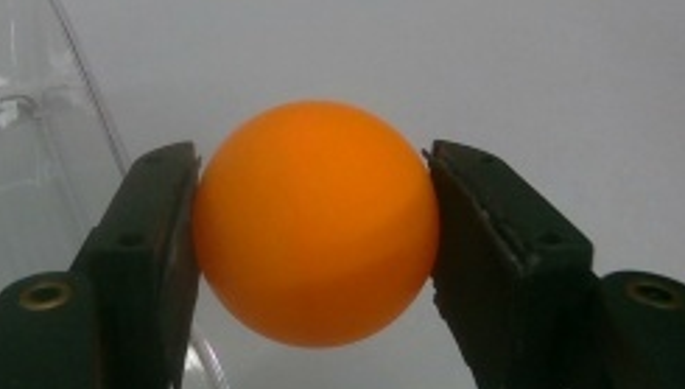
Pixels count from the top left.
From the camera's viewpoint, the closer of point (650, 208) and the orange ball located at (314, 222) is the orange ball located at (314, 222).
From the camera's viewpoint, the closer of point (543, 90) and point (669, 326) is point (669, 326).
From the camera's viewpoint, the closer of point (239, 1) and point (51, 65) is point (51, 65).
From the camera's viewpoint, the closer of point (157, 71) and point (132, 239) is point (132, 239).
